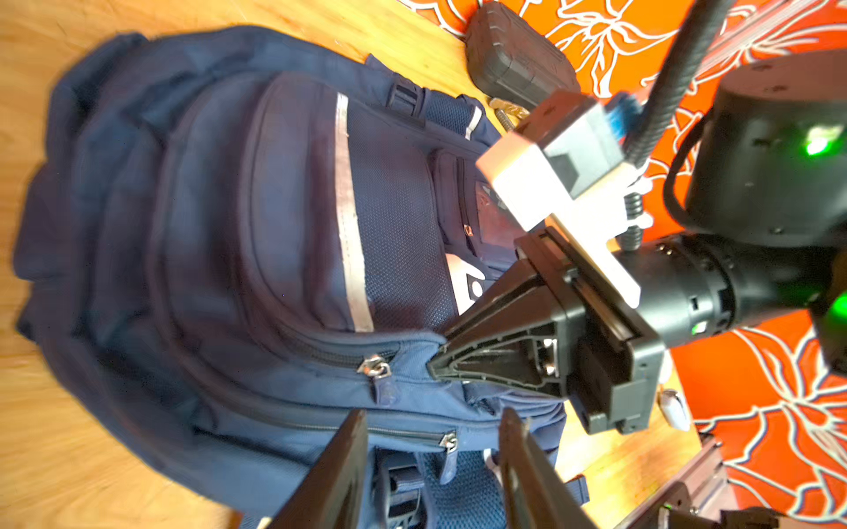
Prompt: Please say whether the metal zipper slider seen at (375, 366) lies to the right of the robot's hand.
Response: no

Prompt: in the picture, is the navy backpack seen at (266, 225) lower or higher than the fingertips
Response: higher

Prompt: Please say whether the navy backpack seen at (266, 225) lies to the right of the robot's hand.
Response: no

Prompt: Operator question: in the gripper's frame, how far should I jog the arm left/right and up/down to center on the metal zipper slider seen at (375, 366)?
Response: left 2.8 centimetres, then down 3.5 centimetres

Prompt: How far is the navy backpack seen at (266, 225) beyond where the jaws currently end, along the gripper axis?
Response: approx. 10.0 centimetres

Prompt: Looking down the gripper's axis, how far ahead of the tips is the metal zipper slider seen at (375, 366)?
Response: approx. 5.8 centimetres

